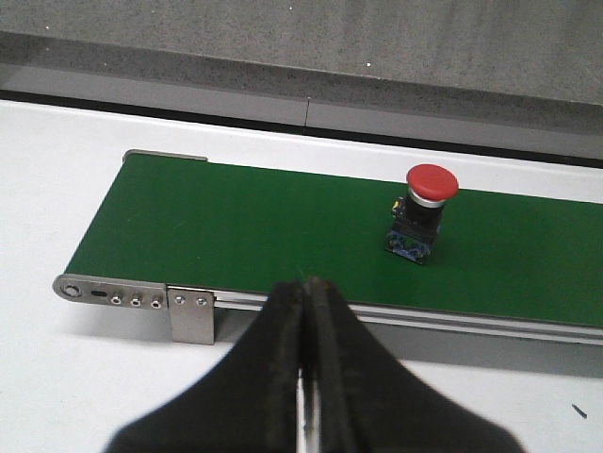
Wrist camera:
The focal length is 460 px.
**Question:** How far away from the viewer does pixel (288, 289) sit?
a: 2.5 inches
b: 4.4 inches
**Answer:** b

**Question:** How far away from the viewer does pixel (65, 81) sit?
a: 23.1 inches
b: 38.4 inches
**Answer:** a

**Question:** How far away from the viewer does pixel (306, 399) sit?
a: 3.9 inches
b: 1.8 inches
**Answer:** a

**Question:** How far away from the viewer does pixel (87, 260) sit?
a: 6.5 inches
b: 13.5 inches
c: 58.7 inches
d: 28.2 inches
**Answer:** b

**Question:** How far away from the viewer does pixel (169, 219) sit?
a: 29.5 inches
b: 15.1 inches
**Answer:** b

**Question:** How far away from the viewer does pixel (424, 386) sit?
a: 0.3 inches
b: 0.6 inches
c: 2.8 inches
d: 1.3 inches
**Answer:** c

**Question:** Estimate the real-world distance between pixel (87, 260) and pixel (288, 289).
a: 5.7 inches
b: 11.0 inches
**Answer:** b

